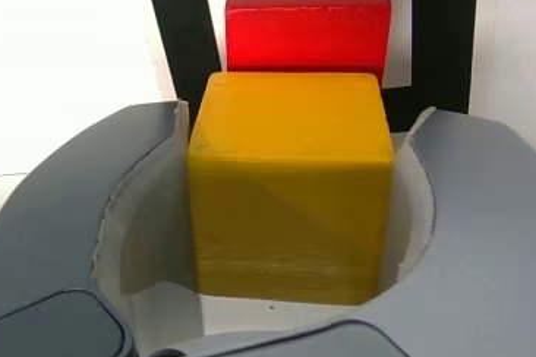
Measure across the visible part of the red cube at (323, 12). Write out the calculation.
Physical size ≈ 3.9 cm
Opposite edges: (226, 5), (390, 18)
Apparent size = √((390 - 226)² + (18 - 5)²) = 165 px
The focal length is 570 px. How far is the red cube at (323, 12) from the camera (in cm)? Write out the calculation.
Depth = focal length × physical size / apparent size = 570 × 3.9 / 165 = 13.5 cm
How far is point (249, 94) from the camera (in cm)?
13.1
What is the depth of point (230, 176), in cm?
11.2
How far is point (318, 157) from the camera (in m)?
0.11
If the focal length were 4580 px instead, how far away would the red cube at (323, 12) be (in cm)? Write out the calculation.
Depth = focal length × physical size / apparent size = 4580 × 3.9 / 165 = 108.3 cm
